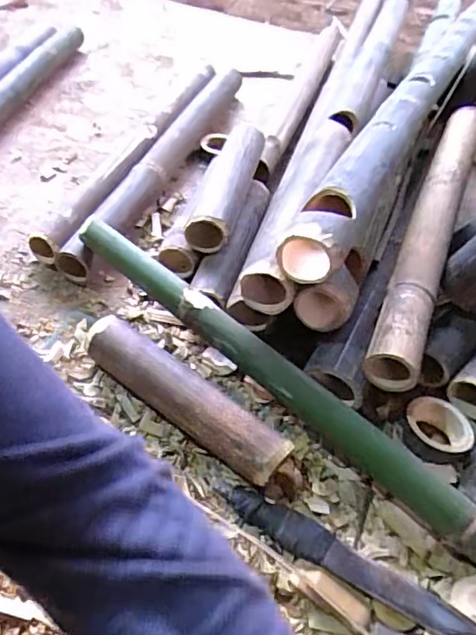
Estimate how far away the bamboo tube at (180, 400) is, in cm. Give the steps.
Opposite edges: (89, 329), (298, 484)
Real size ≈ 29.6 cm
Size in pixels = √((298 − 89)² + (484 − 329)²) = 260 px
Focal length ≈ 520 px
Depth = focal length × real size ÷ size in pixels = 520 × 29.6 ÷ 260 = 59.2 cm
